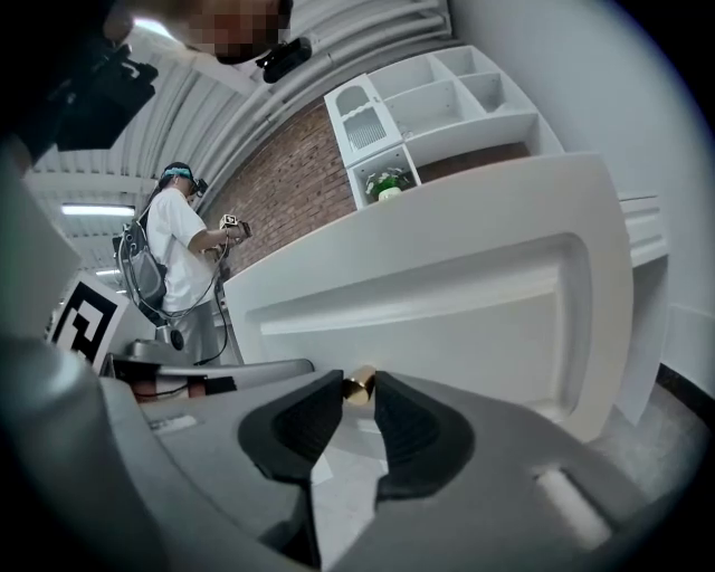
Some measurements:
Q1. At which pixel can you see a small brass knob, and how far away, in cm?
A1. (360, 387), 9.7cm

